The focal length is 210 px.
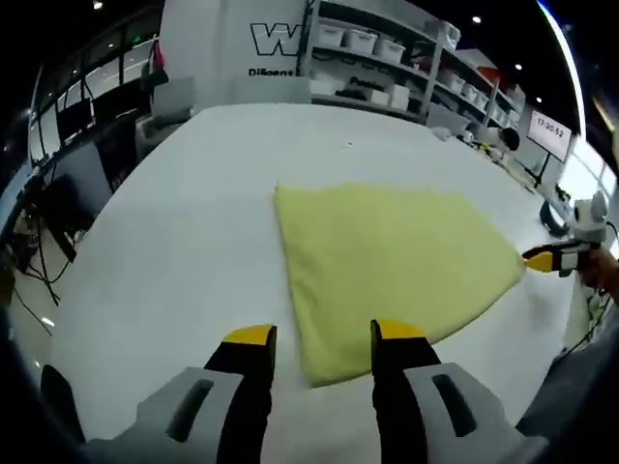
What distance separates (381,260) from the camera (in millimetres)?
196

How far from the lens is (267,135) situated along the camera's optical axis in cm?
43.4

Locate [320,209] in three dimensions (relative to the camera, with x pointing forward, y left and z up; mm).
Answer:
(241, -8, 26)

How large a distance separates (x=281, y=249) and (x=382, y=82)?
3068 millimetres

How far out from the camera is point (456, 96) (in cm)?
197.8

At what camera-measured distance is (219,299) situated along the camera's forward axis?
5.81 inches

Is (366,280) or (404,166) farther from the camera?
(404,166)

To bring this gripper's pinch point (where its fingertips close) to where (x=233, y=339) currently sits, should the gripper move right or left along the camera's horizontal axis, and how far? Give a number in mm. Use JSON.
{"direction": "left", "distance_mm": 36}

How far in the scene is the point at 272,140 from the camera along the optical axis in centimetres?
40.9

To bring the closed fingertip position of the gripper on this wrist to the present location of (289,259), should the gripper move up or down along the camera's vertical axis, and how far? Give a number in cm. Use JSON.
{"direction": "up", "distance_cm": 2.5}

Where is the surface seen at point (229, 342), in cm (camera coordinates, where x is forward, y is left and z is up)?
(8.1, 4.0, -5.2)

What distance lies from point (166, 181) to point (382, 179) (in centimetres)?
36.3

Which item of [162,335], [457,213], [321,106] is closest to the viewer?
[162,335]

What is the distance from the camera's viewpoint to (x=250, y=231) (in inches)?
8.15

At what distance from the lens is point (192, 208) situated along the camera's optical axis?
223 millimetres

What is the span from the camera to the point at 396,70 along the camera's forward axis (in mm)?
2049

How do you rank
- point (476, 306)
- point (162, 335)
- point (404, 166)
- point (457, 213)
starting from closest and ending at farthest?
point (162, 335) → point (476, 306) → point (457, 213) → point (404, 166)

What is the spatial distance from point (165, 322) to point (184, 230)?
10.7 centimetres

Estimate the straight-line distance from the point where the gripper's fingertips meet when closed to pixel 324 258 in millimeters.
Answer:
71

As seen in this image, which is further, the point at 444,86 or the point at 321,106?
the point at 444,86

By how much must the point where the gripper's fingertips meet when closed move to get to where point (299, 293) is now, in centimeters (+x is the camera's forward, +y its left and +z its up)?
(3.6, 0.9, 0.0)

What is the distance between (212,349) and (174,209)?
184mm

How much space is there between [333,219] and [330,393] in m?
0.174

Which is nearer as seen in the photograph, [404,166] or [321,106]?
[404,166]

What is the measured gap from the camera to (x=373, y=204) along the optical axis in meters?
0.264

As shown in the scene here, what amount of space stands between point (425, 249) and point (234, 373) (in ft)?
0.735

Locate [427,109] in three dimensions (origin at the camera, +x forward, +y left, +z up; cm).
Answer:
(189.5, -137.4, 148.5)
